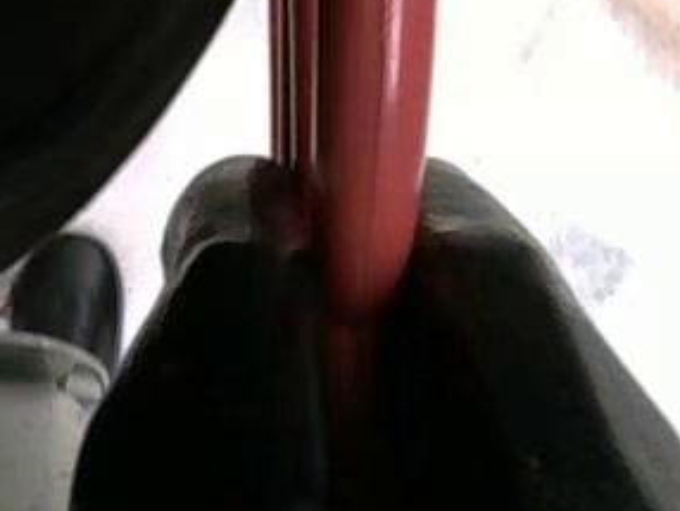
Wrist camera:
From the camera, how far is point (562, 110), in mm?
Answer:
684mm.
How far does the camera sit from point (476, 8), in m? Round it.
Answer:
0.67m.
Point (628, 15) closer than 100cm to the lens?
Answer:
Yes.
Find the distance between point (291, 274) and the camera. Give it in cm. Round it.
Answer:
7cm.
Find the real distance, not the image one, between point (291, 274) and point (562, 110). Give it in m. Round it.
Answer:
0.64m.
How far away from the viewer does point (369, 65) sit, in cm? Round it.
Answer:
7cm.
